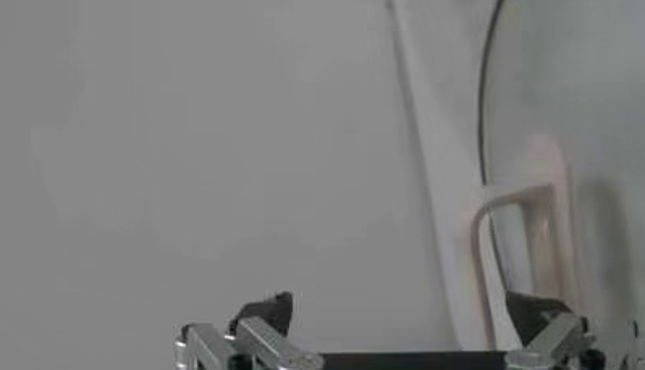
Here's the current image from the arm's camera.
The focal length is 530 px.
Need the closer of the point at (383, 54) and the point at (564, 202) to the camera.
The point at (564, 202)
Quick one: depth of the point at (231, 151)?
Around 548 mm
So how far away from us is the point at (403, 286) in this picture?
Around 583 mm
depth of the point at (529, 39)
Around 254 mm
I need the actual distance from the point at (529, 39) to the point at (403, 286), not the on-screen one.
Around 377 mm
Tell me the distance from the viewpoint to the point at (34, 142).
Around 535 mm
please estimate depth for the point at (345, 201)
Around 563 mm
